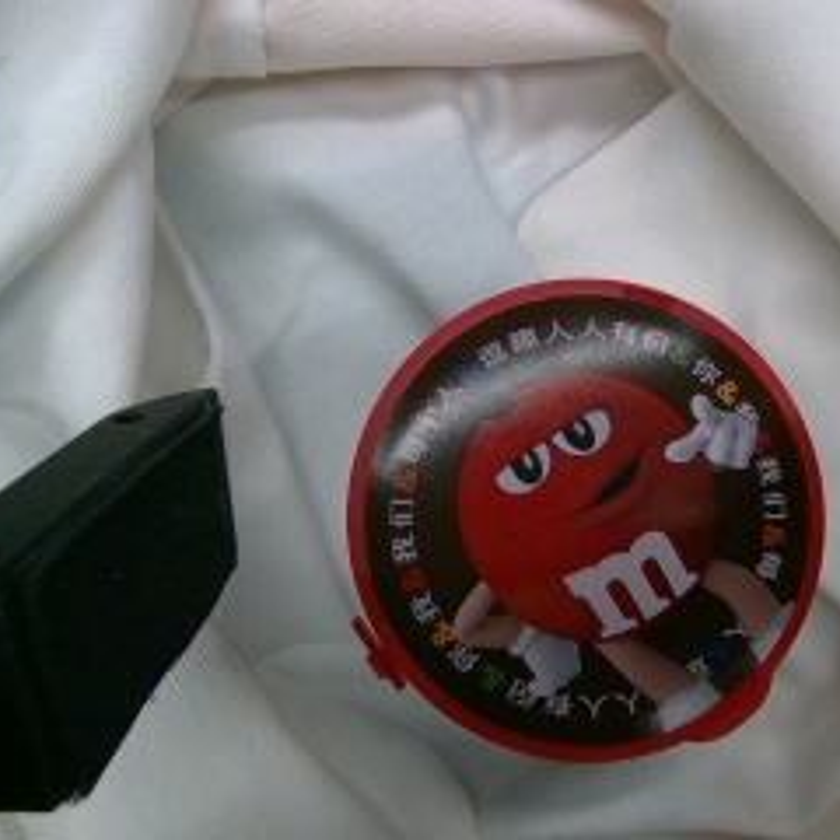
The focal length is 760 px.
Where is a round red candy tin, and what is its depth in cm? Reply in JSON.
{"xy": [586, 509], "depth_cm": 9.8}
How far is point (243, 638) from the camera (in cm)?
16.1
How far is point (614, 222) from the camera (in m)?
0.182
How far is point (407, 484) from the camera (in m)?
0.099
